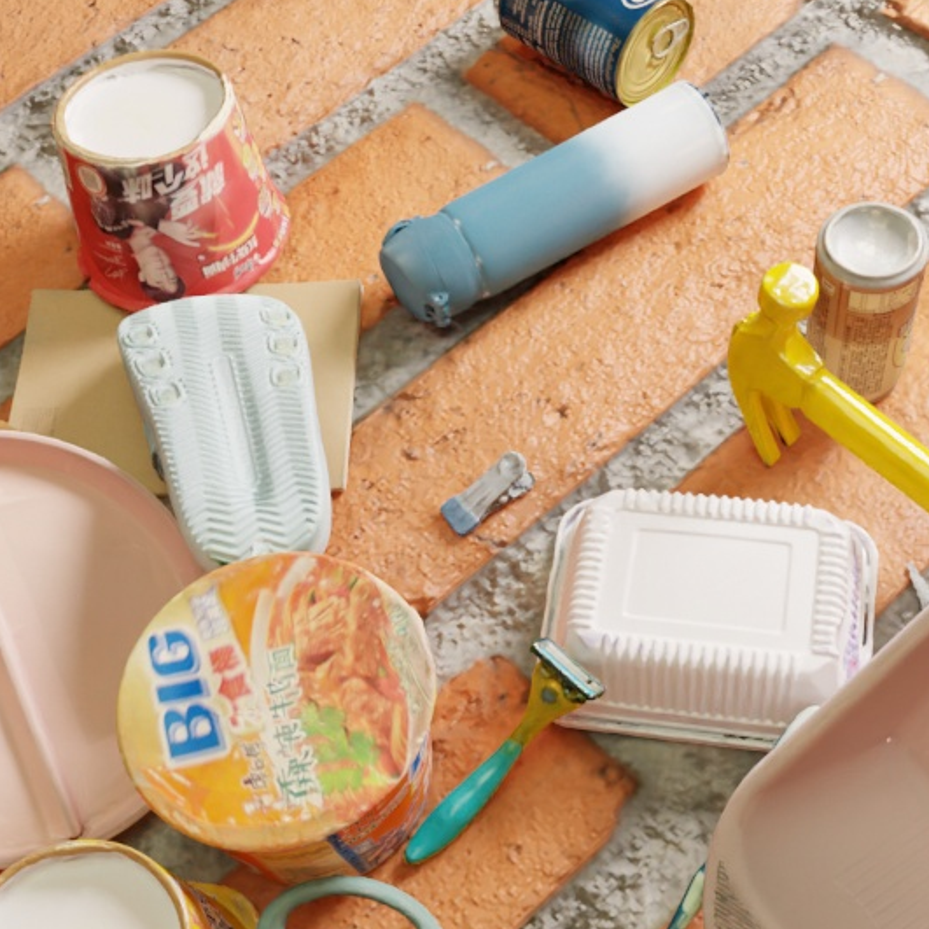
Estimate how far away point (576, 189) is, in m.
0.94
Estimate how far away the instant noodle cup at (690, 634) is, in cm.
83.2
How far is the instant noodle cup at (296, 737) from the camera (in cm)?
78.8
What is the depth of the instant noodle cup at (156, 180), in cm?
98.1
